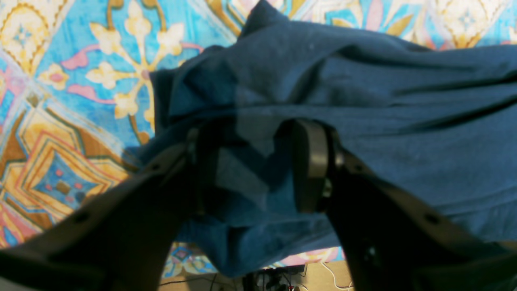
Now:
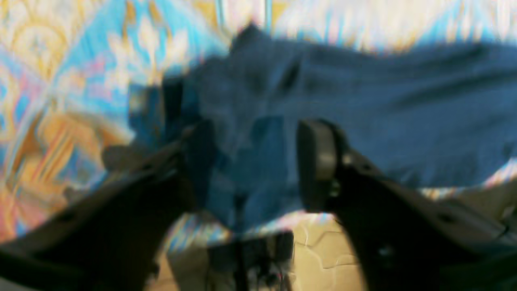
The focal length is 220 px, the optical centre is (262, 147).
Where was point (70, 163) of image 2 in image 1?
[51, 171]
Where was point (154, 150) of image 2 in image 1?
[143, 163]
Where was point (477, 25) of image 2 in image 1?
out of view
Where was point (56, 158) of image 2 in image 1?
[37, 165]
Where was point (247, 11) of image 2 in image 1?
out of view
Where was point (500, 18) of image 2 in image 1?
out of view
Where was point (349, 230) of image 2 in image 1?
on the gripper
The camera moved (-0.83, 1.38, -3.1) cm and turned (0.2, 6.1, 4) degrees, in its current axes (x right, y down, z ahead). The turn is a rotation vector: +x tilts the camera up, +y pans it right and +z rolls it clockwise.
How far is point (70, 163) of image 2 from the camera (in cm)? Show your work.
Match in image 1: (51, 171)
Lens distortion: small
Corrected for the turn = (51, 171) rotated by (-0.2, -6.1, -4) degrees = (3, 192)
Disparity in x = 3 - 70 = -67 px
Pixels from centre = 3 - 262 = -259 px
Depth = (focal length × move right - pixels from centre × move ahead) / disparity = (220 × (-0.83) - (-259) × (-3.1)) / (-67) = (-182.6 - 802.9) / (-67) = -985.5 / (-67) = 14.7 cm
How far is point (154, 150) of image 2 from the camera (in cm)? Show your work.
Match in image 1: (143, 163)
Lens distortion: small
Corrected for the turn = (143, 163) rotated by (-0.2, -6.1, -4) degrees = (112, 175)
Disparity in x = 112 - 154 = -42 px
Pixels from centre = 112 - 262 = -150 px
Depth = (focal length × move right - pixels from centre × move ahead) / disparity = (220 × (-0.83) - (-150) × (-3.1)) / (-42) = (-182.6 - 465) / (-42) = -647.6 / (-42) = 15.4 cm
